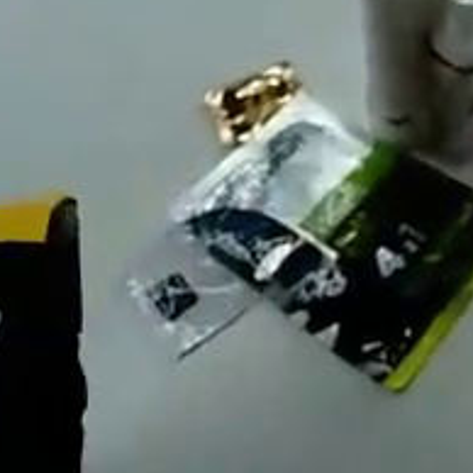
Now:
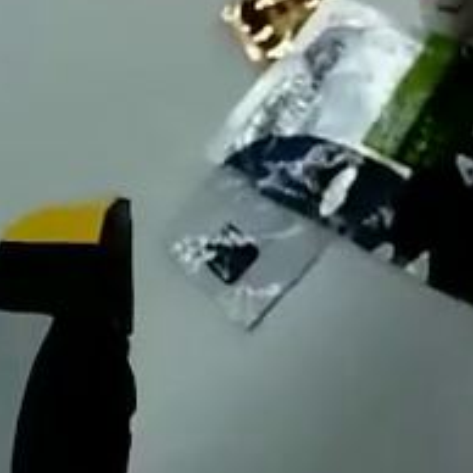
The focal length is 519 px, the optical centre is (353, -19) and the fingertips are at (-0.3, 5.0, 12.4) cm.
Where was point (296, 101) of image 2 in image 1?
[253, 181]
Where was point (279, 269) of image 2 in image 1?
[212, 315]
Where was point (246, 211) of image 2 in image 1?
[193, 264]
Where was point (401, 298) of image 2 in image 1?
[308, 359]
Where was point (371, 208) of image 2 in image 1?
[297, 280]
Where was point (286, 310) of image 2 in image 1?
[212, 350]
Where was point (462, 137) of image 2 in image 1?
[387, 233]
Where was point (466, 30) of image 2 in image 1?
[409, 141]
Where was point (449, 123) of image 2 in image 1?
[378, 219]
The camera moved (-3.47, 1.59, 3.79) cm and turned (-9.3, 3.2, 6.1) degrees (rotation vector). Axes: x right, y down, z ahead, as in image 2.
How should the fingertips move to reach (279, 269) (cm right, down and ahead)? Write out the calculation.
In image 1: (212, 315)
Lens distortion: too large to triangulate
Depth ~ 19.3 cm
Right of the camera ~ -3.1 cm
Down from the camera ~ 12.2 cm
Offset = (right, down, depth) - fingertips = (-3.1, 12.2, 19.3) - (-0.3, 5.0, 12.4) = (-2.8, 7.2, 6.9) cm
Between the fingers? no
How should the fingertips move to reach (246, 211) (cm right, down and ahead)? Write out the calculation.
In image 1: (193, 264)
Lens distortion: too large to triangulate
Depth ~ 21.3 cm
Right of the camera ~ -4.8 cm
Down from the camera ~ 10.3 cm
Offset = (right, down, depth) - fingertips = (-4.8, 10.3, 21.3) - (-0.3, 5.0, 12.4) = (-4.5, 5.3, 8.9) cm
Between the fingers? no
